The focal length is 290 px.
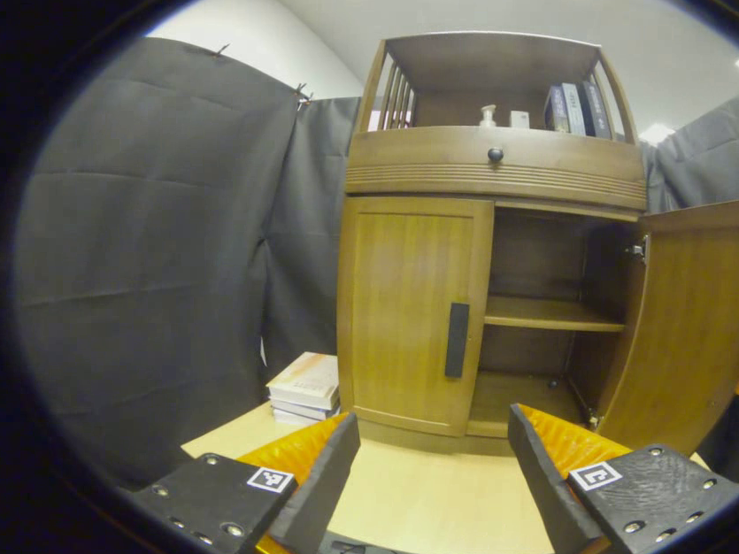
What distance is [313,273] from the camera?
16.89 inches

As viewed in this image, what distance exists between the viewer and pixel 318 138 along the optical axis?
0.353 metres

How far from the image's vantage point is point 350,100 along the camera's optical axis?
1.080ft

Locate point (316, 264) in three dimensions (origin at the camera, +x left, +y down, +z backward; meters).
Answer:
(0.081, -0.022, -0.423)

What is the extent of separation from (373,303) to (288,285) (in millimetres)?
174

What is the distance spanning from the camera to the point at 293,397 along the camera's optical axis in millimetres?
395

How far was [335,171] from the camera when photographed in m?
0.367

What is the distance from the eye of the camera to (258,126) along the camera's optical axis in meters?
0.354

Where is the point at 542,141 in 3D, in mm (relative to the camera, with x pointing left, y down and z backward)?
(-194, -186, -250)

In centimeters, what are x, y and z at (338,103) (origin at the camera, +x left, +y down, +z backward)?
(6.0, -27.9, -33.4)

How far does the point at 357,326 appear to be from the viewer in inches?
13.96

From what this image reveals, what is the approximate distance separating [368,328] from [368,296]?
0.048 m

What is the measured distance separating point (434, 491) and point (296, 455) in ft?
1.016

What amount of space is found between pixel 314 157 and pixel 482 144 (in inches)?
8.95

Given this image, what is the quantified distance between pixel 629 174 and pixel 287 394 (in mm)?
586

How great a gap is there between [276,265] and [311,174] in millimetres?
170

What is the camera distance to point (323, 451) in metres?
0.091

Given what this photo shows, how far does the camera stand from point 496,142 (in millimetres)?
282
